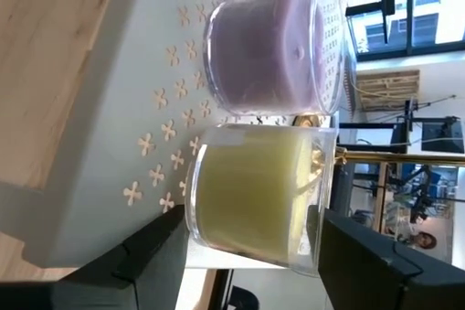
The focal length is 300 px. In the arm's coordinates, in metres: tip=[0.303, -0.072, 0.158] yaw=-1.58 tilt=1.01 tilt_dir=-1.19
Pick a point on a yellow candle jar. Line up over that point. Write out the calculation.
Yellow candle jar: at (258, 197)
Going straight down, the gripper lands at: (34, 185)
Error right in the picture ~ -0.012 m (as if seen from straight overhead; perspective puts the point's pixel right of the landing spot)
Error up in the picture ~ 0.008 m (as if seen from straight overhead; perspective puts the point's pixel below the landing spot)
Picture right, in the arm's axes = (cos(yaw), sin(yaw)) = (cos(-1.58), sin(-1.58)) = (-0.009, -1.000)
Picture up, in the arm's axes = (-sin(yaw), cos(yaw)) = (1.000, -0.009)
Move = error right * picture right + error up * picture up = -0.012 * (-0.009, -1.000) + 0.008 * (1.000, -0.009) = (0.008, 0.012) m
Target = tip + move = (0.303, -0.072) + (0.008, 0.012) = (0.311, -0.060) m
Length of the move = sqrt(0.008**2 + 0.012**2) = 0.014 m
Lined up to begin with (within 0.02 m)? 0.014 < 0.02, so yes
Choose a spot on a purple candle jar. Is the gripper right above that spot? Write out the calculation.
Purple candle jar: at (274, 55)
Going straight down, the gripper lands at: (34, 185)
Error right in the picture ~ -0.001 m
Error up in the picture ~ 0.056 m
Picture right, in the arm's axes = (cos(yaw), sin(yaw)) = (cos(-1.58), sin(-1.58)) = (-0.009, -1.000)
Picture up, in the arm's axes = (-sin(yaw), cos(yaw)) = (1.000, -0.009)
Move = error right * picture right + error up * picture up = -0.001 * (-0.009, -1.000) + 0.056 * (1.000, -0.009) = (0.056, 0.000) m
Target = tip + move = (0.303, -0.072) + (0.056, 0.000) = (0.359, -0.072) m
Length of the move = sqrt(0.056**2 + 0.000**2) = 0.056 m
Lined up (within 0.02 m)? 0.056 >= 0.02, so no
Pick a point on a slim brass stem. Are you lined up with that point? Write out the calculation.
Slim brass stem: at (421, 159)
Going straight down, the gripper lands at: (34, 185)
Error right in the picture ~ 0.134 m
Error up in the picture ~ 0.019 m
Picture right, in the arm's axes = (cos(yaw), sin(yaw)) = (cos(-1.58), sin(-1.58)) = (-0.009, -1.000)
Picture up, in the arm's axes = (-sin(yaw), cos(yaw)) = (1.000, -0.009)
Move = error right * picture right + error up * picture up = 0.134 * (-0.009, -1.000) + 0.019 * (1.000, -0.009) = (0.018, -0.134) m
Target = tip + move = (0.303, -0.072) + (0.018, -0.134) = (0.321, -0.206) m
Length of the move = sqrt(0.018**2 + (-0.134)**2) = 0.135 m
Lined up (within 0.02 m)? 0.135 >= 0.02, so no
